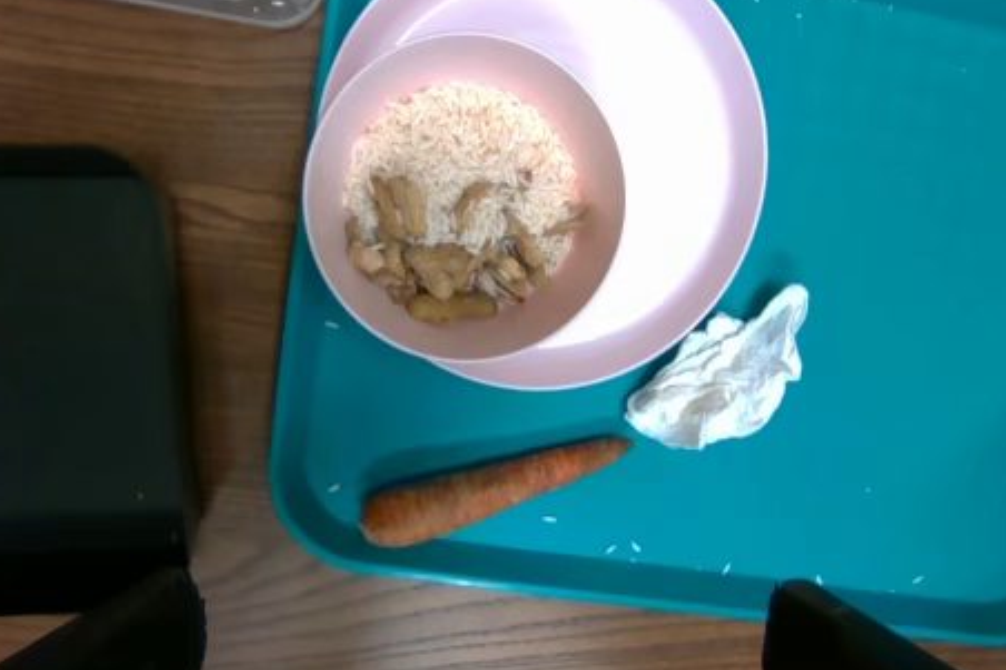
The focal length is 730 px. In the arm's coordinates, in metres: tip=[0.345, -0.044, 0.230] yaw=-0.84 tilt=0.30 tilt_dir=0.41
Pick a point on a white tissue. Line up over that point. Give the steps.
White tissue: pixel (720, 377)
Going straight down, the gripper lands at: (438, 353)
Gap right in the picture ~ 0.126 m
Gap up in the picture ~ -0.015 m
Picture right, in the arm's axes = (cos(yaw), sin(yaw)) = (cos(-0.84), sin(-0.84)) = (0.667, -0.745)
Picture up, in the arm's axes = (-sin(yaw), cos(yaw)) = (0.745, 0.667)
Move = gap right * picture right + gap up * picture up = 0.126 * (0.667, -0.745) + (-0.015) * (0.745, 0.667) = (0.073, -0.104) m
Goal = tip + move = (0.345, -0.044) + (0.073, -0.104) = (0.418, -0.148) m
Distance to move = sqrt(0.073**2 + (-0.104)**2) = 0.127 m
Lined up before the move (within 0.02 m)? 0.127 >= 0.02, so no
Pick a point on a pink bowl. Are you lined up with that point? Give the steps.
Pink bowl: pixel (590, 199)
Going straight down, the gripper lands at: (438, 353)
Gap right in the picture ~ 0.061 m
Gap up in the picture ~ 0.061 m
Picture right, in the arm's axes = (cos(yaw), sin(yaw)) = (cos(-0.84), sin(-0.84)) = (0.667, -0.745)
Picture up, in the arm's axes = (-sin(yaw), cos(yaw)) = (0.745, 0.667)
Move = gap right * picture right + gap up * picture up = 0.061 * (0.667, -0.745) + 0.061 * (0.745, 0.667) = (0.086, -0.005) m
Goal = tip + move = (0.345, -0.044) + (0.086, -0.005) = (0.431, -0.049) m
Distance to move = sqrt(0.086**2 + (-0.005)**2) = 0.086 m
Lined up (within 0.02 m)? 0.086 >= 0.02, so no
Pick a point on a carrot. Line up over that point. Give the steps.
Carrot: pixel (490, 490)
Going straight down, the gripper lands at: (438, 353)
Gap right in the picture ~ 0.025 m
Gap up in the picture ~ -0.067 m
Picture right, in the arm's axes = (cos(yaw), sin(yaw)) = (cos(-0.84), sin(-0.84)) = (0.667, -0.745)
Picture up, in the arm's axes = (-sin(yaw), cos(yaw)) = (0.745, 0.667)
Move = gap right * picture right + gap up * picture up = 0.025 * (0.667, -0.745) + (-0.067) * (0.745, 0.667) = (-0.033, -0.063) m
Goal = tip + move = (0.345, -0.044) + (-0.033, -0.063) = (0.312, -0.107) m
Distance to move = sqrt((-0.033)**2 + (-0.063)**2) = 0.071 m
Lined up before the move (within 0.02 m)? 0.071 >= 0.02, so no
